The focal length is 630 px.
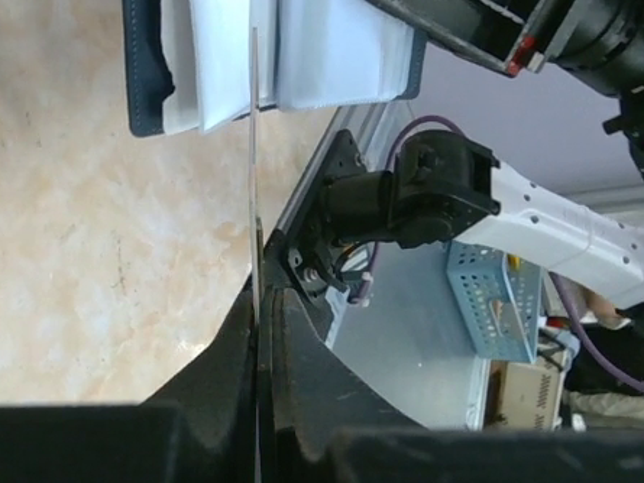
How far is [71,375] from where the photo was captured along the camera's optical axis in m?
0.320

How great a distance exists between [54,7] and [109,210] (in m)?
0.117

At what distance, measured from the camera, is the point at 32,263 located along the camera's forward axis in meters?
0.305

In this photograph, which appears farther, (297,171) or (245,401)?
(297,171)

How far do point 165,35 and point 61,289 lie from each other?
15.3 centimetres

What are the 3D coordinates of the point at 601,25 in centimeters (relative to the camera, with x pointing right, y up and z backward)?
(14.6, 11.4, -33.6)

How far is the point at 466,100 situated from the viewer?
0.830 m

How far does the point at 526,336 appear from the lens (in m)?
0.941

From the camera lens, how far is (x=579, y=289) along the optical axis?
618mm

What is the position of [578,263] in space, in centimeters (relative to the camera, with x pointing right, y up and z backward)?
(21.8, -1.9, -55.6)

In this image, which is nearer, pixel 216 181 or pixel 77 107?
pixel 77 107

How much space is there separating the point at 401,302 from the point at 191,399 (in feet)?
2.230

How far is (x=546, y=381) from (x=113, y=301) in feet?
9.997

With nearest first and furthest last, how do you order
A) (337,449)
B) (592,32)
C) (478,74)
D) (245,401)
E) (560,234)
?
(337,449) < (245,401) < (592,32) < (560,234) < (478,74)

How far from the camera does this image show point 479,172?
0.520m

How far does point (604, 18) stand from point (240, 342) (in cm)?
31.0

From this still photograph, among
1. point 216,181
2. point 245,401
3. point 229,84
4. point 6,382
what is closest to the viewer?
point 245,401

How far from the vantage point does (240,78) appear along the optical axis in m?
0.267

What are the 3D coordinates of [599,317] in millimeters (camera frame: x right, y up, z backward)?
(261, -72, -616)

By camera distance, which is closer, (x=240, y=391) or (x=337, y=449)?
(x=337, y=449)

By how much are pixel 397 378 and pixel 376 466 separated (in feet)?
2.293

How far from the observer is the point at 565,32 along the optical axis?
0.315 metres

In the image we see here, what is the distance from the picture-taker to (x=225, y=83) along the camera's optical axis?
257 millimetres
